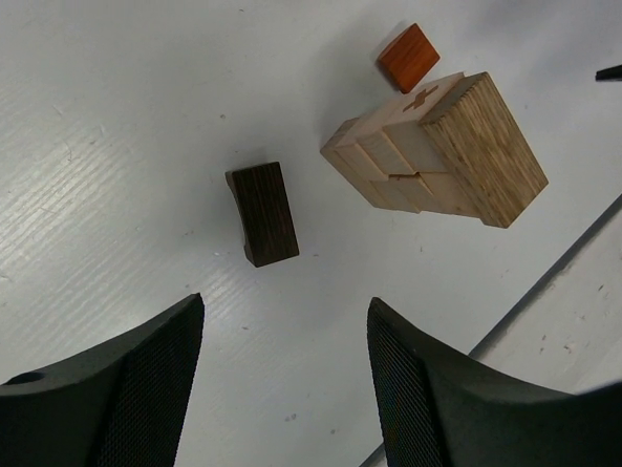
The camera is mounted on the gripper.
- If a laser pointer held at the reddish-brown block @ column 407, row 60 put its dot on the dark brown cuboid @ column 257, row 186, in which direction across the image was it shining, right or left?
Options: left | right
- left
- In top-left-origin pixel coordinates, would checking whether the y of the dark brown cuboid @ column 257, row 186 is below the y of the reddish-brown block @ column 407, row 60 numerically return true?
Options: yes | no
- no
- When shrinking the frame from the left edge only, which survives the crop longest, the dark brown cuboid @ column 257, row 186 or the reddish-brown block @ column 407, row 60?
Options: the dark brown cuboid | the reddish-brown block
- the reddish-brown block
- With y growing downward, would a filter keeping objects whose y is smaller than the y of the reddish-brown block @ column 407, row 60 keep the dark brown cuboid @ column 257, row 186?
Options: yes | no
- no
